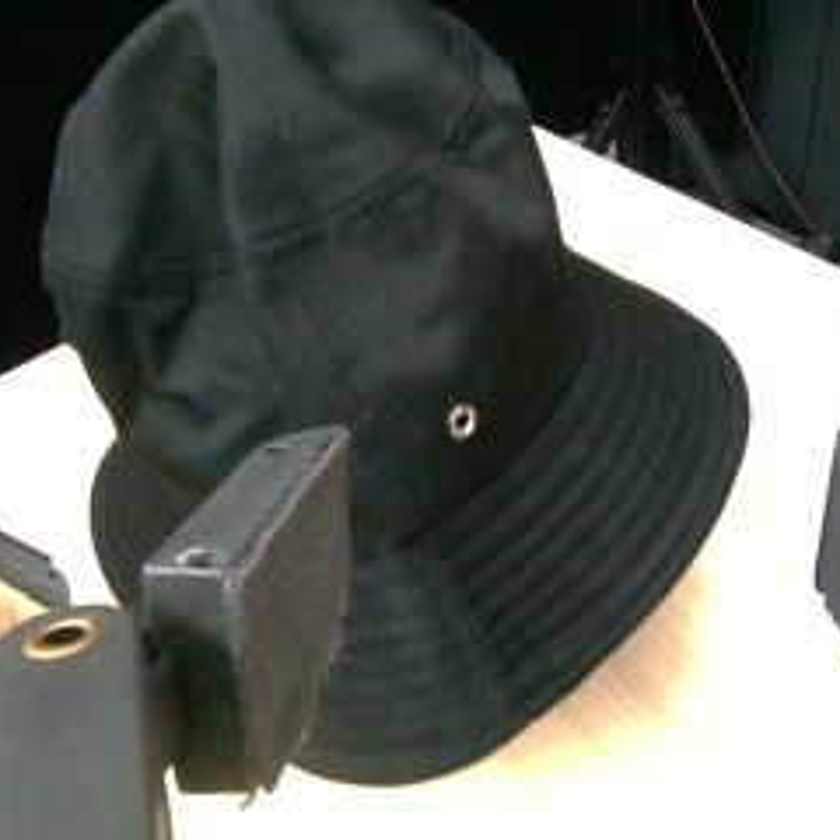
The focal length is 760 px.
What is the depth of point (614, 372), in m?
0.258
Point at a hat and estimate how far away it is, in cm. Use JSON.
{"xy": [313, 271], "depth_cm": 18.8}
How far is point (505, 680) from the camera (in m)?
0.217
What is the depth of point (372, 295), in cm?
19.1
